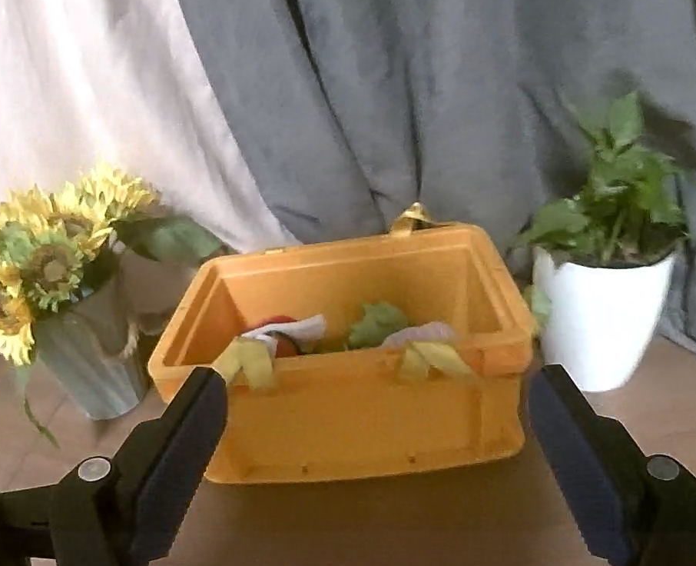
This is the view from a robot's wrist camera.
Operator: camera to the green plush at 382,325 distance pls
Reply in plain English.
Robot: From the viewpoint of this photo, the green plush at 382,325 is 46.1 cm away.
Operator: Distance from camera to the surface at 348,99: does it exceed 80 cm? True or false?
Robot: false
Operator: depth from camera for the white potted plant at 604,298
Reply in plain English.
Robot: In camera coordinates, the white potted plant at 604,298 has a depth of 35.5 cm.
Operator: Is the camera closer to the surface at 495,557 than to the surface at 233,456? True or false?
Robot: true
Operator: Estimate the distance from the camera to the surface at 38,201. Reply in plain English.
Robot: From the viewpoint of this photo, the surface at 38,201 is 40.3 cm away.
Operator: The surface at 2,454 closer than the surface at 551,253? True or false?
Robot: false
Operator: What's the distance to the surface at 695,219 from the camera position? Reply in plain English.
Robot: The surface at 695,219 sits 41.6 cm from the camera.
